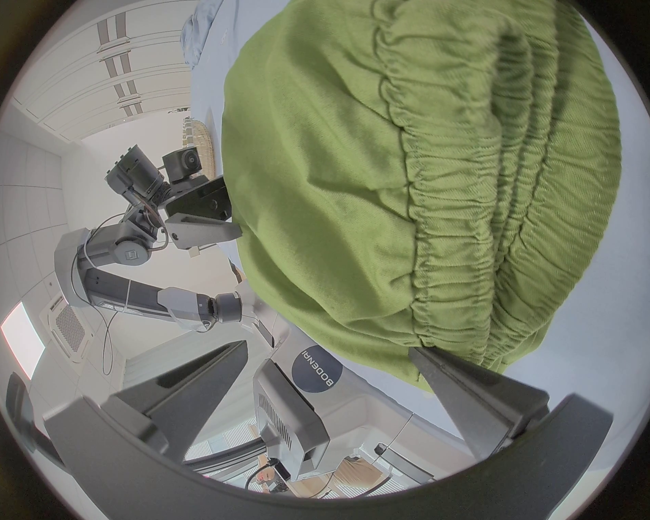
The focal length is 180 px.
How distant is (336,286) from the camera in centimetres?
9.5

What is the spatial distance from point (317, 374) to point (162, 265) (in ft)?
11.80

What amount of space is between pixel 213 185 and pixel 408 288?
0.642 feet

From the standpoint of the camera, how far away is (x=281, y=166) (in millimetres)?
104

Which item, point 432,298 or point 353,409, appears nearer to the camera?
point 432,298

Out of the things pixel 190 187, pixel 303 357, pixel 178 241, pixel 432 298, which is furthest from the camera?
pixel 303 357

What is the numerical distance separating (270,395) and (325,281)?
0.24m

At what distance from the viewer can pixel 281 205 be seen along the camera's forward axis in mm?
109

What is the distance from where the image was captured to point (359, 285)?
0.300 ft

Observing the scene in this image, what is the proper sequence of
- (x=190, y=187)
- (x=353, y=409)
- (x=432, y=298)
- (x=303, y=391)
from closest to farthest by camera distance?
(x=432, y=298) → (x=190, y=187) → (x=353, y=409) → (x=303, y=391)

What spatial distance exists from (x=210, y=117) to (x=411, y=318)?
62.6 cm

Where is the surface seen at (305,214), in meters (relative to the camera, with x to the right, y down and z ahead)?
(-0.011, -0.027, 0.103)

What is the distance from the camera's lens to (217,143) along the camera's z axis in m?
0.34

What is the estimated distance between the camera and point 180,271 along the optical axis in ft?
8.78

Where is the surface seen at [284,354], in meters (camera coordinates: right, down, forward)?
(-0.069, 0.160, 0.272)

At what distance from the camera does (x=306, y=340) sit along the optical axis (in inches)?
11.05

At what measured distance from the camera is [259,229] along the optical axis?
11.8 cm

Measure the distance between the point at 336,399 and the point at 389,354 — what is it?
160mm

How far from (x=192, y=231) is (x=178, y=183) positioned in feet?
0.26

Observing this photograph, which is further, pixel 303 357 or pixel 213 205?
pixel 303 357

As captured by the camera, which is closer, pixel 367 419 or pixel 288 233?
pixel 288 233

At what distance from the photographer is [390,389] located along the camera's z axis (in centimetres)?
15.4

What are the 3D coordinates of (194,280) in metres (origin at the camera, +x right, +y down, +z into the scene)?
(-2.524, 0.404, 2.913)
